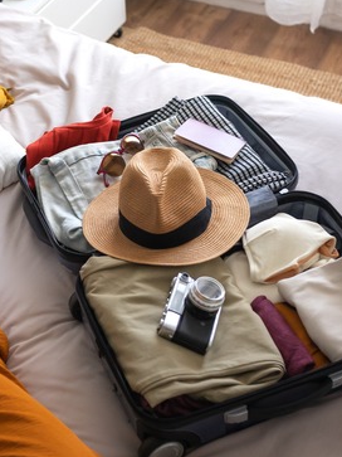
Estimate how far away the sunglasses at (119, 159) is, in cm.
161.3
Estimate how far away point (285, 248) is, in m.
1.363
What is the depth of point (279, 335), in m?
1.237
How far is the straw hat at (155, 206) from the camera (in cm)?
137.1
